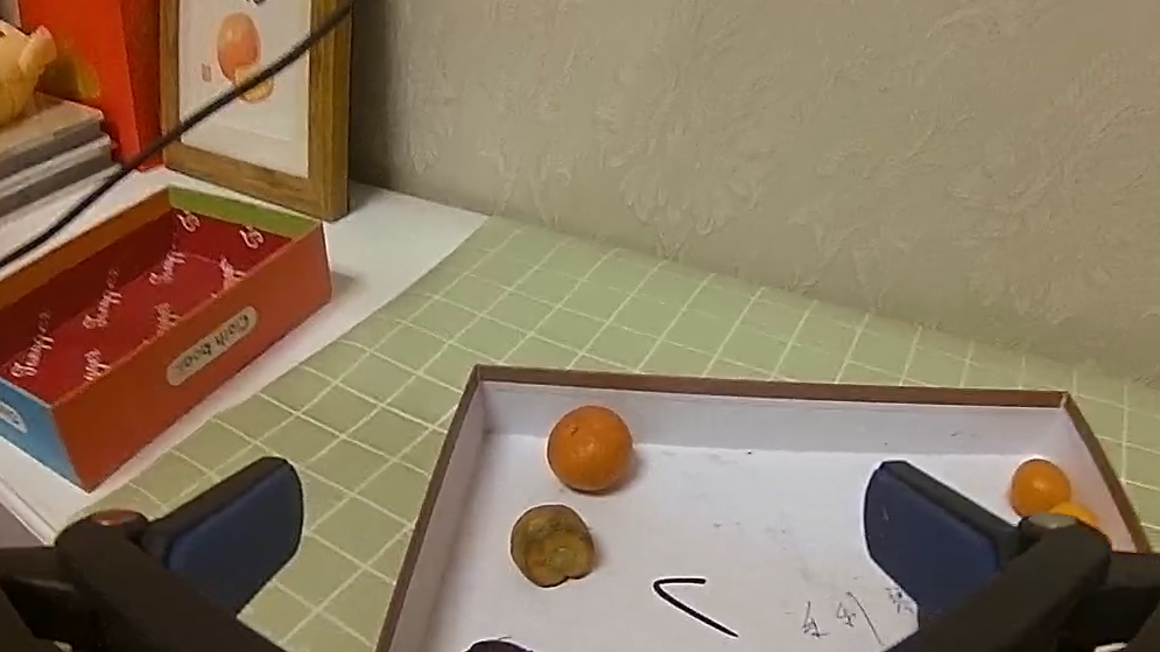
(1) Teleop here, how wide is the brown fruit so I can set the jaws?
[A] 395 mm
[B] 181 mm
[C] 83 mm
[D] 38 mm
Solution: D
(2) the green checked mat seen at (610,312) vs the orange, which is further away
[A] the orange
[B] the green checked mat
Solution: B
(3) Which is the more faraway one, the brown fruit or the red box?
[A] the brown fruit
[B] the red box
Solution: B
